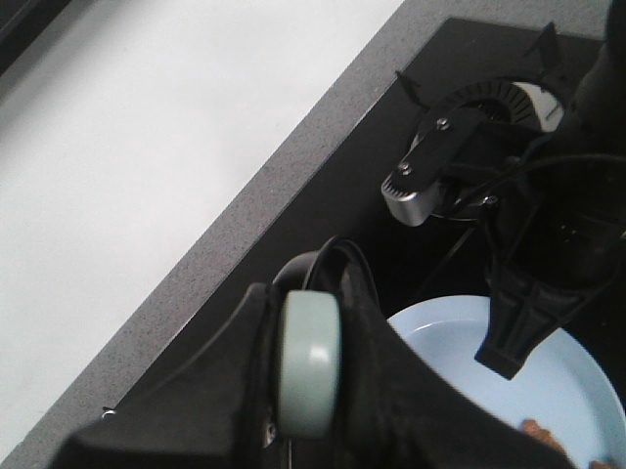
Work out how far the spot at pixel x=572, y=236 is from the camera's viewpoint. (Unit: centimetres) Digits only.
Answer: 22.7
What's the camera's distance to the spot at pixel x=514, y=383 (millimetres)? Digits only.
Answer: 321
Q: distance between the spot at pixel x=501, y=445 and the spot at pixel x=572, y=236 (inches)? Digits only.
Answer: 7.7
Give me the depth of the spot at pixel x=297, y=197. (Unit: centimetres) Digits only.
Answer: 59.6
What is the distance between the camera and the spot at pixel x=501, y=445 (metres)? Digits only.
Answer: 0.059
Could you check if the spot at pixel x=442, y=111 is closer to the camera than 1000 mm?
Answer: yes
